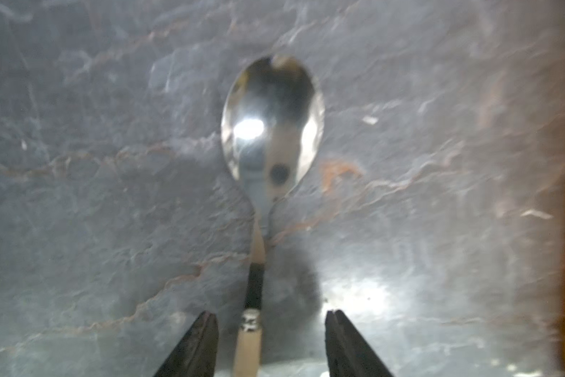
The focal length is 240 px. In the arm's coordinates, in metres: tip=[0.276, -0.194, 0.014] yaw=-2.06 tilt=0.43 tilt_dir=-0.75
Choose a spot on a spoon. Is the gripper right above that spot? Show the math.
Spoon: pixel (255, 121)
Going straight down, the gripper lands at: (268, 309)
Gap right in the image ≈ -0.007 m
Gap up in the image ≈ 0.072 m
Image right, in the arm's axes = (cos(yaw), sin(yaw)) = (cos(-2.06), sin(-2.06)) = (-0.470, -0.883)
Image up, in the arm's axes = (-sin(yaw), cos(yaw)) = (0.883, -0.470)
Move = gap right × image right + gap up × image up = -0.007 × (-0.470, -0.883) + 0.072 × (0.883, -0.470) = (0.067, -0.028) m
Target = tip + move = (0.276, -0.194) + (0.067, -0.028) = (0.343, -0.222) m
Distance to move = √(0.067² + (-0.028)²) = 0.073 m
Lined up (within 0.02 m)? 0.073 ≥ 0.02, so no
